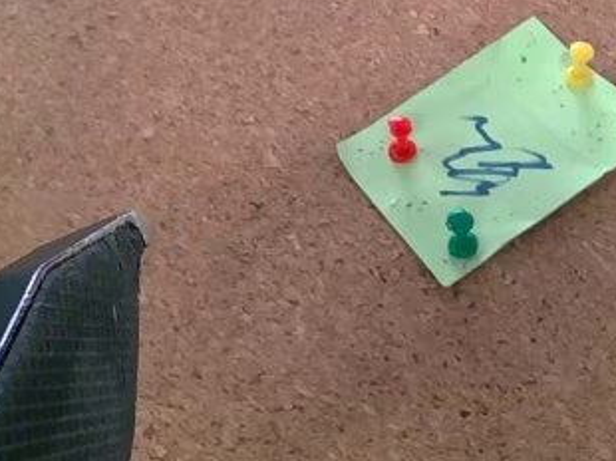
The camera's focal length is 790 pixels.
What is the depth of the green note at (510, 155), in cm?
23.6
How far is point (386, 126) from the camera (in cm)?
22.8
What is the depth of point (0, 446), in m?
0.065
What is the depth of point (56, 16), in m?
0.249
